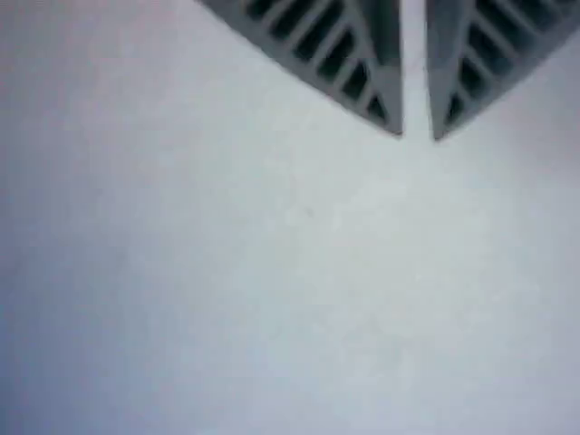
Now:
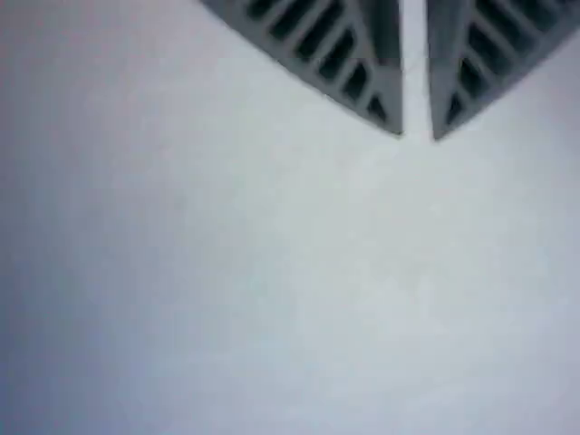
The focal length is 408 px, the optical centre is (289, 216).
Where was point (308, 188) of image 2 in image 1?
[308, 149]
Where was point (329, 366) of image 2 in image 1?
[333, 354]
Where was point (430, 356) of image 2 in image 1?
[449, 341]
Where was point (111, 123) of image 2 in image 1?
[79, 77]
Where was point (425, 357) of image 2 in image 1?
[444, 342]
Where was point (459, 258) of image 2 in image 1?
[484, 228]
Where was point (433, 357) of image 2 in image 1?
[454, 342]
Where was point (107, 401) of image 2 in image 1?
[80, 396]
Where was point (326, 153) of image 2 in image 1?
[329, 109]
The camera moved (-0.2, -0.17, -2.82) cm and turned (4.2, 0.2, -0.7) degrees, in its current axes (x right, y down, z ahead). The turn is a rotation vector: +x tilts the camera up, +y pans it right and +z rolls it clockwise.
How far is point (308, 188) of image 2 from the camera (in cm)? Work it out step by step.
In image 1: (308, 149)
Lens distortion: small
Corrected for the turn = (308, 149) rotated by (-4.2, -0.2, 0.7) degrees = (307, 180)
Shift in y = 180 - 188 = -8 px, too small to triangulate
Depth by eye ~ 22.1 cm
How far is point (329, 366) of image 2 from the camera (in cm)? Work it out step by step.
In image 1: (333, 354)
Lens distortion: small
Corrected for the turn = (333, 354) rotated by (-4.2, -0.2, 0.7) degrees = (331, 389)
Shift in y = 389 - 366 = 23 px
Pixels from centre = 389 - 216 = 173 px
Depth = (focal length * move down - pixels from centre * move ahead) / shift = (408 * (-0.17) - 173 * (-2.82)) / 23 = (-69.36 - (-487.86)) / 23 = 418.5 / 23 = 18.2 cm
